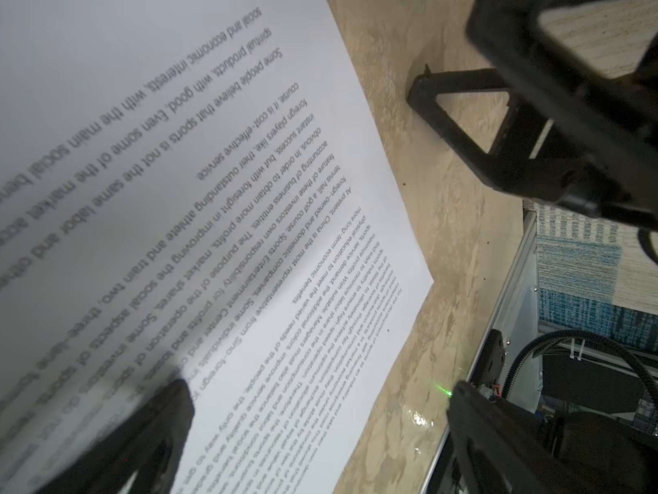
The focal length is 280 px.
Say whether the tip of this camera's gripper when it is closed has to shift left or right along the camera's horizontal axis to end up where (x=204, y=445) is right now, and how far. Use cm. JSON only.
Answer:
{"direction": "left", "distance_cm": 4.2}

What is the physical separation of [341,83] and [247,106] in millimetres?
50

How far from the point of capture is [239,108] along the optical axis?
3.60 inches

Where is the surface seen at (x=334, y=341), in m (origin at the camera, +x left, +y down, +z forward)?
(-0.002, 0.046, 0.145)

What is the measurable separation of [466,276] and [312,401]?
0.196 meters

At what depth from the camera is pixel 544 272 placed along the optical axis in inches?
19.12

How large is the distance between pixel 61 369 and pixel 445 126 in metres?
0.194

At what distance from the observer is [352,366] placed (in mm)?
160

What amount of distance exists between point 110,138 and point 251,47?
53 millimetres

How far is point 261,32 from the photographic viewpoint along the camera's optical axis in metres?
0.094

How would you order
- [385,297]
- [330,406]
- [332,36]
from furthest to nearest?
[385,297], [330,406], [332,36]

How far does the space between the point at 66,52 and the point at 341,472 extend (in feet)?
0.687

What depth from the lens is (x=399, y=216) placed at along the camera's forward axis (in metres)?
0.173

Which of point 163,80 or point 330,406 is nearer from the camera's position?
point 163,80

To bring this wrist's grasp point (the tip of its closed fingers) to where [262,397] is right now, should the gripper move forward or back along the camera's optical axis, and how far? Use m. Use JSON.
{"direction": "forward", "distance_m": 0.021}

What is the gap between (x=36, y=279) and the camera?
2.47 inches

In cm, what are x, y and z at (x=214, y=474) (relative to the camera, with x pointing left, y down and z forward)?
(4.3, 8.0, 10.4)

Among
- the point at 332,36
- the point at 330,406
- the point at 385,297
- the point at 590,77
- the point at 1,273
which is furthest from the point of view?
the point at 385,297

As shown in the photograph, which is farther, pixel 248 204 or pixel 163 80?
pixel 248 204

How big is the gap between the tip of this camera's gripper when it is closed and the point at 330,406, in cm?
6.4

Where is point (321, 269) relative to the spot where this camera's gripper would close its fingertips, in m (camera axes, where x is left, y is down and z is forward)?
(0.001, -0.039, 0.037)

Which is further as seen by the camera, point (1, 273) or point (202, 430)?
point (202, 430)

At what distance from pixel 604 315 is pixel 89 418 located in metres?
0.686

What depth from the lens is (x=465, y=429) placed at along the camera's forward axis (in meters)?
0.092

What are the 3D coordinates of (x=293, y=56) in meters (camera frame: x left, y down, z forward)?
(0.014, -0.069, 0.104)

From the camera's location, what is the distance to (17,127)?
0.191 ft

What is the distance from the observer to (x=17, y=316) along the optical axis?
6.1 centimetres
